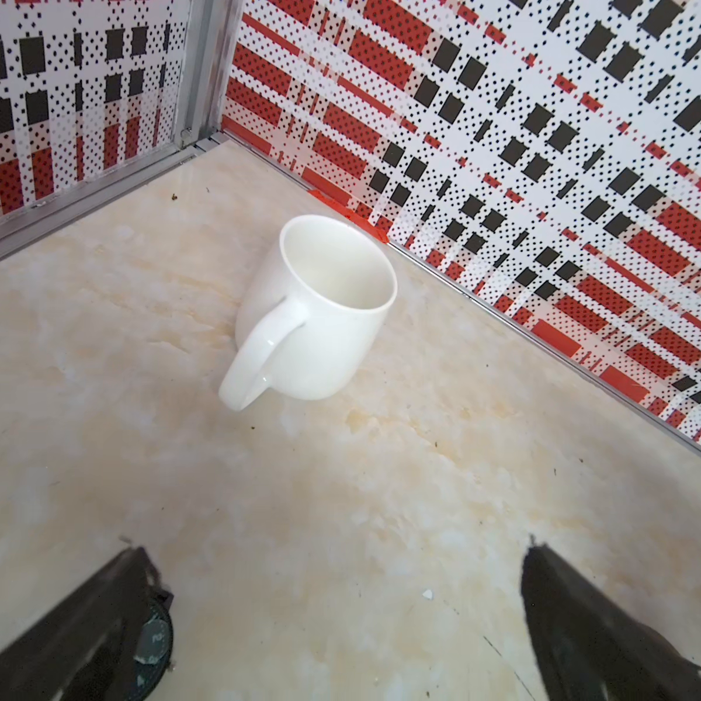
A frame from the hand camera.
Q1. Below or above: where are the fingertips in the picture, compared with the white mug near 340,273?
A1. Below.

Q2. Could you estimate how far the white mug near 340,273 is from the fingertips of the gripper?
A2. 8.3 in.

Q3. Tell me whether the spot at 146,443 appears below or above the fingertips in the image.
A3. Above.

